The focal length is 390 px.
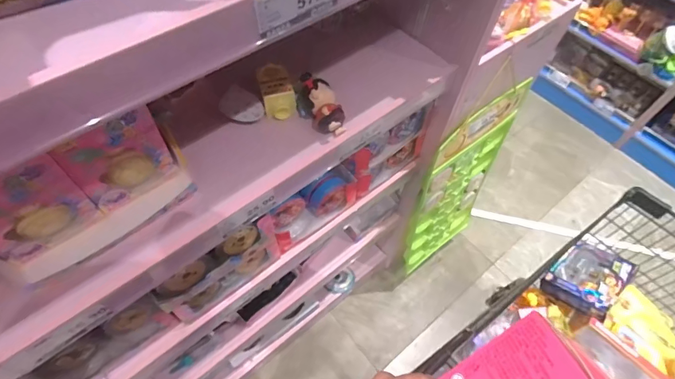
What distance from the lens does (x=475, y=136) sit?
92.3 cm

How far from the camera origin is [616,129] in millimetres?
1830

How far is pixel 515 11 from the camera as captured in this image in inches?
29.16

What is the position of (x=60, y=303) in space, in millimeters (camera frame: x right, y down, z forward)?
(-328, 135, 465)

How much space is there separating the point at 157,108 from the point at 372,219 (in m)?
0.687

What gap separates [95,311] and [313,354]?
1.018 m

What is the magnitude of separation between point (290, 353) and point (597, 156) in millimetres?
1628

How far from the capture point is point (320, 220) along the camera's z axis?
0.823 m

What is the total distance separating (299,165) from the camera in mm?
580

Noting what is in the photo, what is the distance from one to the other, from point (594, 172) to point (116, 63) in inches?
78.21

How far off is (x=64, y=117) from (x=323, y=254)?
86.4 centimetres

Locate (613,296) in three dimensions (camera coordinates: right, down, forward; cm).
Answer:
(60.1, 23.3, 85.3)

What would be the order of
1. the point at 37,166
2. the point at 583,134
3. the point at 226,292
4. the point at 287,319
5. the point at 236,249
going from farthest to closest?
the point at 583,134 → the point at 287,319 → the point at 226,292 → the point at 236,249 → the point at 37,166

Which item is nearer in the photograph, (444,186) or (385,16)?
(385,16)

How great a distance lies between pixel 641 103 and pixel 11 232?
215.3cm

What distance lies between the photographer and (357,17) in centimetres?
74.1

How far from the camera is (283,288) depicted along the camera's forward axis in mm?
1031

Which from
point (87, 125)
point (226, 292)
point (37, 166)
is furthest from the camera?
point (226, 292)

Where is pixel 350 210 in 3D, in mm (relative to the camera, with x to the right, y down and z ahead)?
(29, 47, 854)

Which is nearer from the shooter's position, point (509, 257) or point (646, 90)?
point (509, 257)

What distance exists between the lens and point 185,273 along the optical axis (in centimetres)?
61.3

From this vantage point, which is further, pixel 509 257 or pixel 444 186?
pixel 509 257

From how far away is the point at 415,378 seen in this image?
0.299m
